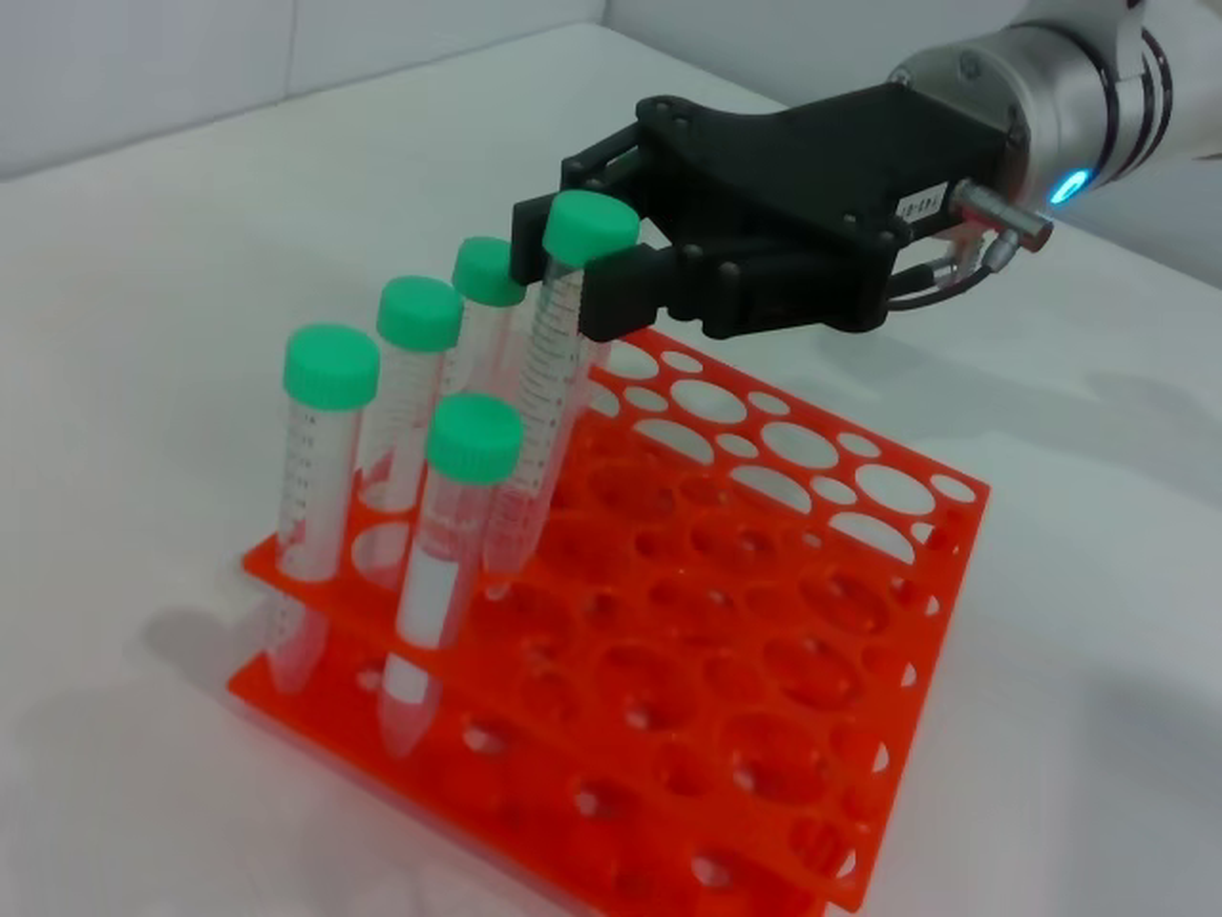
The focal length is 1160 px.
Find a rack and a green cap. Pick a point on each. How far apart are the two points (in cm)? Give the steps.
Rack: pixel (951, 503), depth ≈ 40.3 cm
Green cap: pixel (590, 226), depth ≈ 27.3 cm
Offset in the image plane ≈ 14.2 cm
Depth offset = 40.3 − 27.3 = 13.0 cm
Total distance = √(offset in the image plane² + depth offset²) = √(14.2² + 13.0²) = 19.3 cm
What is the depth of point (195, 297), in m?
0.473
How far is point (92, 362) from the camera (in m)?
0.421
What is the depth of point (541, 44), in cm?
86.3
